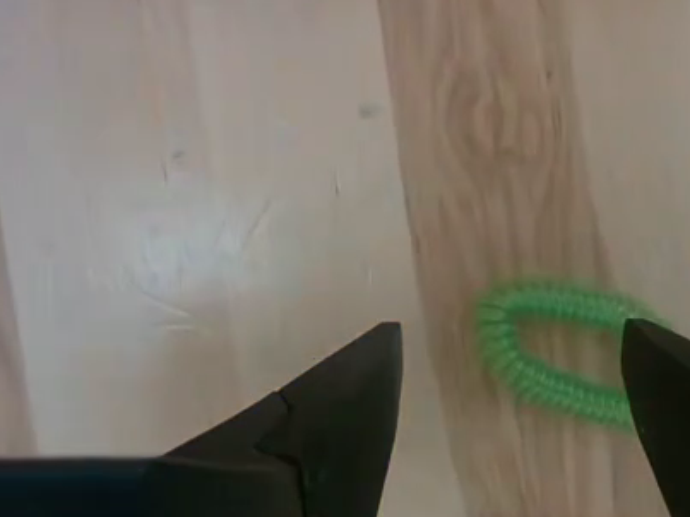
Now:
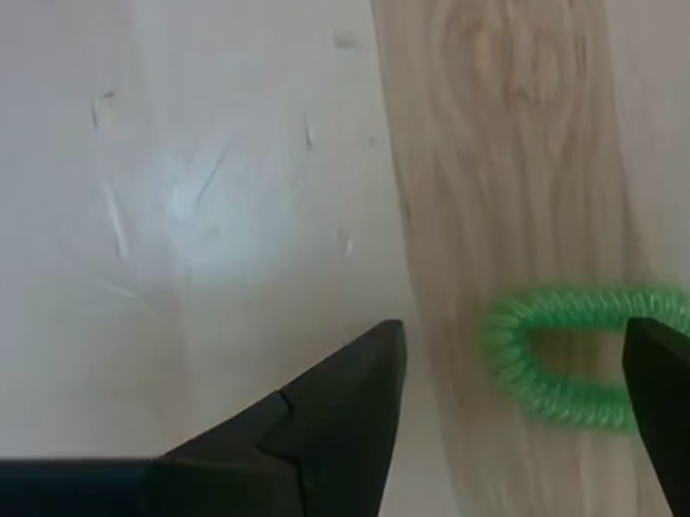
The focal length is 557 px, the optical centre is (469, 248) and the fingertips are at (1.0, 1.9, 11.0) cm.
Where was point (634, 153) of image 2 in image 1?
[601, 196]
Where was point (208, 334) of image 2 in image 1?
[249, 346]
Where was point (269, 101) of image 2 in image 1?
[305, 160]
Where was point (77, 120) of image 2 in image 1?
[149, 176]
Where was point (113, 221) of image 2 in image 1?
[173, 256]
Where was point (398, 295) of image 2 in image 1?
[408, 309]
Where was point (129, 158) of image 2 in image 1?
[189, 205]
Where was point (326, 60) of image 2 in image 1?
[352, 128]
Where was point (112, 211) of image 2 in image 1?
[172, 248]
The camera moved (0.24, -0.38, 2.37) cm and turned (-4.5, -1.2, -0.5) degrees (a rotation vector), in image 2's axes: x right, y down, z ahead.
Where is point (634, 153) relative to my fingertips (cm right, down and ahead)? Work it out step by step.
In image 1: (601, 196)
Lens distortion: small
Corrected for the turn = (601, 196) rotated by (4.5, 1.2, 0.5) degrees = (615, 152)
Disparity in x = 615 − 634 = -19 px
Pixels from centre = 615 − 469 = 146 px
Depth = (focal length × move right − pixels from centre × move ahead) / disparity = (557 × 0.24 − 146 × 2.37) / (-19) = (133.68 − 346.02) / (-19) = -212.34 / (-19) = 11.2 cm
Right of the camera = (x − centre x) × depth / focal length = (634 − 469) × 11.2 / 557 = 3.3 cm
Down from the camera = (y − centre y) × depth / focal length = (153 − 248) × 11.2 / 557 = -1.9 cm
From the fingertips = (right, down, depth) − fingertips = (3.3, -1.9, 11.2) − (1.0, 1.9, 11.0) = (2.3, -3.8, 0.2) cm
Between the fingers? no
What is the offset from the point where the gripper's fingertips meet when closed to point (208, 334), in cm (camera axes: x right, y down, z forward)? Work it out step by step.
In image 1: (249, 346)
Lens distortion: small
Corrected for the turn = (249, 346) rotated by (4.5, 1.2, 0.5) degrees = (264, 299)
Disparity in x = 264 − 208 = 56 px
Pixels from centre = 264 − 469 = -205 px
Depth = (focal length × move right − pixels from centre × move ahead) / disparity = (557 × 0.24 − (-205) × 2.37) / 56 = (133.68 − (-485.85)) / 56 = 619.53 / 56 = 11.1 cm
Right of the camera = (x − centre x) × depth / focal length = (208 − 469) × 11.1 / 557 = -5.2 cm
Down from the camera = (y − centre y) × depth / focal length = (334 − 248) × 11.1 / 557 = 1.7 cm
From the fingertips = (right, down, depth) − fingertips = (-5.2, 1.7, 11.1) − (1.0, 1.9, 11.0) = (-6.2, -0.2, 0.1) cm
Between the fingers? no
